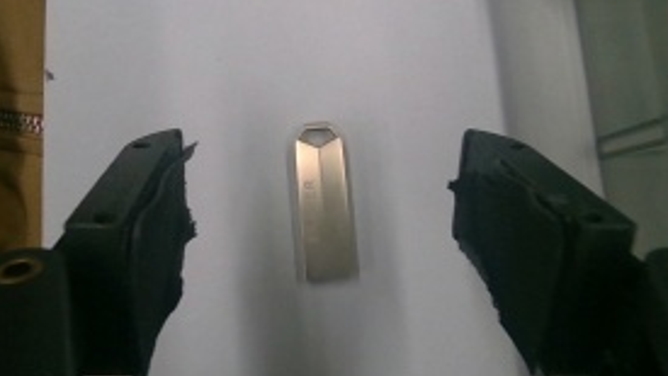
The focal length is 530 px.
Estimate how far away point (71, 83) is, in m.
0.143
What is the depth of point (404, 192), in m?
0.133
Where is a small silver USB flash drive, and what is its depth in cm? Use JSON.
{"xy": [324, 202], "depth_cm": 13.0}
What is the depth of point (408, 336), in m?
0.128
